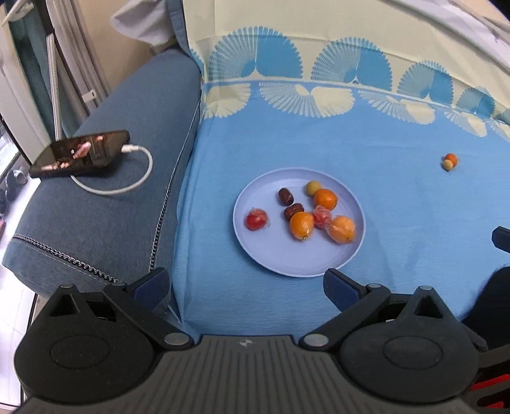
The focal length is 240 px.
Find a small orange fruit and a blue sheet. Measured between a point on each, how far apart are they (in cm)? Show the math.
Small orange fruit: at (340, 229), depth ≈ 31.4 cm
Blue sheet: at (431, 220), depth ≈ 33.6 cm
Offset in the image plane ≈ 20.3 cm
Depth offset = 33.6 - 31.4 = 2.2 cm
Distance = √(offset in the image plane² + depth offset²) = √(20.3² + 2.2²) = 20.4 cm
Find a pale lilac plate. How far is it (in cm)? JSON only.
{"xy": [271, 246], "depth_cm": 33.6}
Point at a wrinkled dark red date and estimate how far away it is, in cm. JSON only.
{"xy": [286, 197], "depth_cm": 36.9}
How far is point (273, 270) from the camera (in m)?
0.298
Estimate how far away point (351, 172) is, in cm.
42.3
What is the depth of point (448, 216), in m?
0.335
